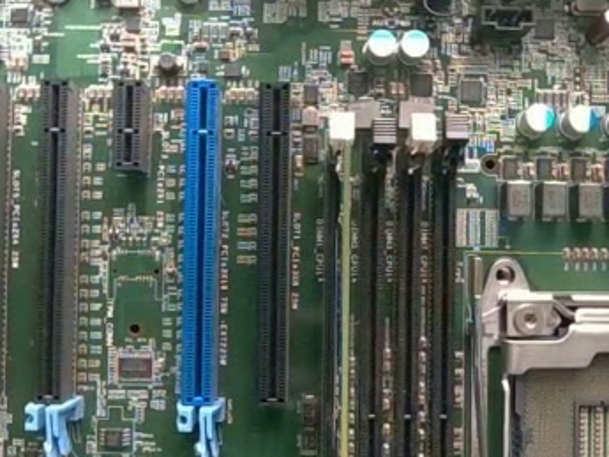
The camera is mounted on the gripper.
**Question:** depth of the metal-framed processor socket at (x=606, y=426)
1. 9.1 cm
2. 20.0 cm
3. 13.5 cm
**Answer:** 2

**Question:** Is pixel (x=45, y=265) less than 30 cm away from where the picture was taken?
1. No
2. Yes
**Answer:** 2

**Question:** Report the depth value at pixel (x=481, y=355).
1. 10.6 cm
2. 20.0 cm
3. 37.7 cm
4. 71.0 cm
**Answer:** 2

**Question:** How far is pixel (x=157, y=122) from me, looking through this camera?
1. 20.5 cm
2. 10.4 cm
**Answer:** 1

